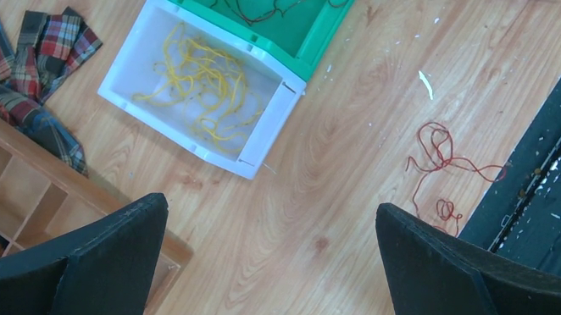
1. Give the lateral move that would center the gripper on the wooden divided tray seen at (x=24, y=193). Answer in centimetres. Round it.
Left by 31 centimetres.
2. The wooden divided tray: still ahead of the fingertips after they advance 9 centimetres in the direction they face? (Y/N)
Y.
